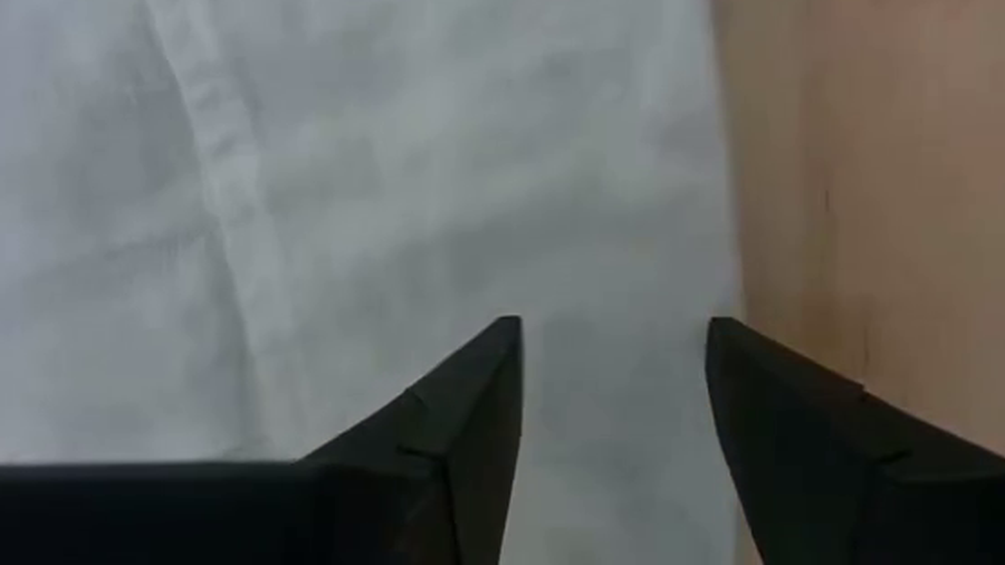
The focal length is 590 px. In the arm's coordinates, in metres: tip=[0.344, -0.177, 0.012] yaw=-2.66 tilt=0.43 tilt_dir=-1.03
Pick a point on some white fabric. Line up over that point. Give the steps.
White fabric: at (355, 120)
Where the gripper would land: (627, 344)
Error right in the picture ≈ -0.053 m
Error up in the picture ≈ 0.045 m
Picture right, in the arm's axes = (cos(yaw), sin(yaw)) = (cos(-2.66), sin(-2.66)) = (-0.886, -0.463)
Picture up, in the arm's axes = (-sin(yaw), cos(yaw)) = (0.463, -0.886)
Move = error right * picture right + error up * picture up = -0.053 * (-0.886, -0.463) + 0.045 * (0.463, -0.886) = (0.068, -0.015) m
Target = tip + move = (0.344, -0.177) + (0.068, -0.015) = (0.412, -0.192) m
Distance to move = sqrt(0.068^2 + (-0.015)^2) = 0.070 m
Lined up before moving (within 0.02 m)? 0.070 >= 0.02, so no
